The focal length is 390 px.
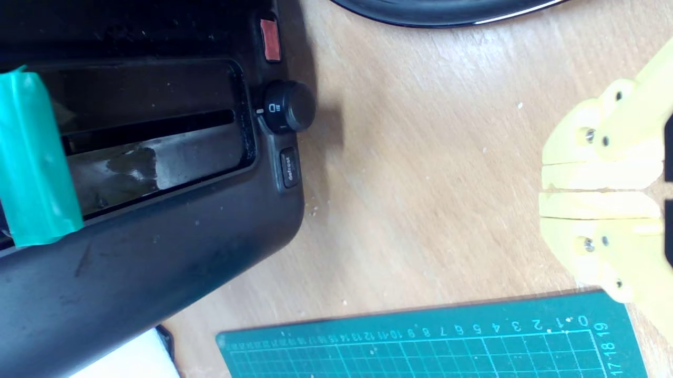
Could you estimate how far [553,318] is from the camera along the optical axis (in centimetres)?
26.0

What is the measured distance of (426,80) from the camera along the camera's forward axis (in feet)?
0.87

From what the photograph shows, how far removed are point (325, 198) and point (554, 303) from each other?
0.608ft

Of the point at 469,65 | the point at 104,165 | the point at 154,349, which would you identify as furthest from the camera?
the point at 154,349

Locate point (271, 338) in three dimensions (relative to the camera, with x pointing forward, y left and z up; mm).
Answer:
(440, 61, -157)

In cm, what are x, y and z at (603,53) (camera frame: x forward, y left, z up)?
(21.0, -15.0, 7.8)

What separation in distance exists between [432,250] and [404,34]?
0.514 ft

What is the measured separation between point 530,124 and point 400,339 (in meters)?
0.20

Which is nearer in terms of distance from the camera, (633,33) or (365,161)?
(633,33)

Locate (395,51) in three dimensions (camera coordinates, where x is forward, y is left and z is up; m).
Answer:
(0.273, -0.049, 0.103)

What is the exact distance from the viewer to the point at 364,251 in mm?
335

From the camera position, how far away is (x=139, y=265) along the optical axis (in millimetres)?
195

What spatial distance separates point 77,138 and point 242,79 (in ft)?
0.35

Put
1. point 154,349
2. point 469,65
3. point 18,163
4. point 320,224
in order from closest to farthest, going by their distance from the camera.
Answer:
point 18,163 < point 469,65 < point 320,224 < point 154,349

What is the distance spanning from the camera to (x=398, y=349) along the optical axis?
13.43 inches

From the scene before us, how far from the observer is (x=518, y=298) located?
0.889 ft

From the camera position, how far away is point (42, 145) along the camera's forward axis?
13.7cm

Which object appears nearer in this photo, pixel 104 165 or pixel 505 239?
pixel 104 165

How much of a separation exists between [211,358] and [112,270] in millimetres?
393

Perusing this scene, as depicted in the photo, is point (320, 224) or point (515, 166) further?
point (320, 224)

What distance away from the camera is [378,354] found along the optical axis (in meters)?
0.36

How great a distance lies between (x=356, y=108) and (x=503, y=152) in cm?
11.0

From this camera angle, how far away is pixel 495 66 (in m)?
0.24
